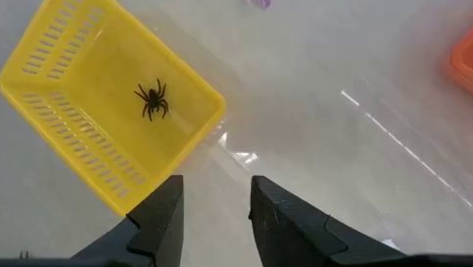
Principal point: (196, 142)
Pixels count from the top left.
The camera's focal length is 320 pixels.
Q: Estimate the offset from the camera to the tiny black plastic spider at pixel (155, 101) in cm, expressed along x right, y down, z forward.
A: (-3.3, -3.2, 26.9)
